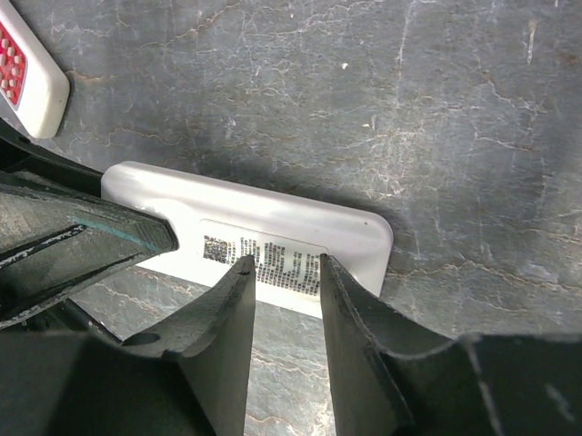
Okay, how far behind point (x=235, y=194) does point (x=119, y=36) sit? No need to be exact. roughly 70 mm
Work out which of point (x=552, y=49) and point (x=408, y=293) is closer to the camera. point (x=552, y=49)
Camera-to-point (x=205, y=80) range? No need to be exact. roughly 201 mm
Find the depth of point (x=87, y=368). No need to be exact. roughly 34 mm
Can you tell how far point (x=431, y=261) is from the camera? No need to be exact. roughly 156 mm
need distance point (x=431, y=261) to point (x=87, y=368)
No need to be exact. roughly 142 mm
